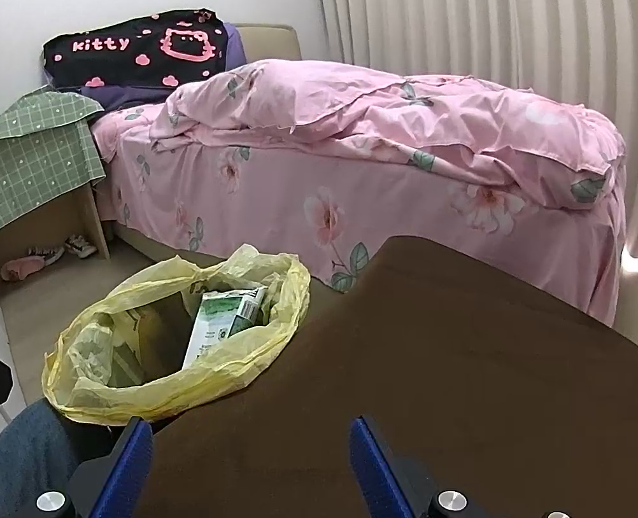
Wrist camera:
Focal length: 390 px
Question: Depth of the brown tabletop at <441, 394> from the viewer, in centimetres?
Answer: 27.1

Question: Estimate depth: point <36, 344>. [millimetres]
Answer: 1103

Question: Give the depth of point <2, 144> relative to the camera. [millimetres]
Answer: 1113

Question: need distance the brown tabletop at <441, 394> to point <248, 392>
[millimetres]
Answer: 142

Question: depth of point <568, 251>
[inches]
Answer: 17.6

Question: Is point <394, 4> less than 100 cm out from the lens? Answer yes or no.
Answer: no

